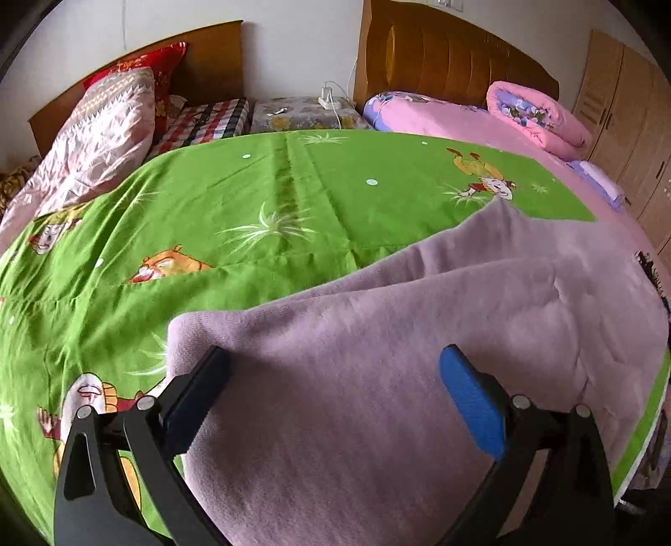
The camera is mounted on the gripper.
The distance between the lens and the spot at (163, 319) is 14 cm.
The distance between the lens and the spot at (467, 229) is 19 cm.
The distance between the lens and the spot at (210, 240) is 19 cm.
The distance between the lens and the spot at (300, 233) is 20 cm.
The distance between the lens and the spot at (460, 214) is 24 cm.
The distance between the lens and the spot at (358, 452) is 9 cm.
